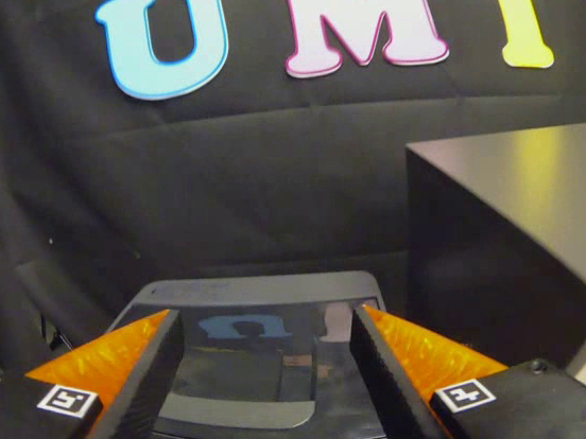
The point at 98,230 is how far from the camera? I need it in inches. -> Somewhere near 32.5 inches.
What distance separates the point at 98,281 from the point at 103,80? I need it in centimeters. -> About 64.3 centimeters.
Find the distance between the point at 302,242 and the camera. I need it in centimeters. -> 79.6 centimeters or so.
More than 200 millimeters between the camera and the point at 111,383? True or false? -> False.
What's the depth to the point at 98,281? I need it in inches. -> The depth is 35.1 inches.
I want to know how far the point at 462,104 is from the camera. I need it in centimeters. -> Around 65.6 centimeters.
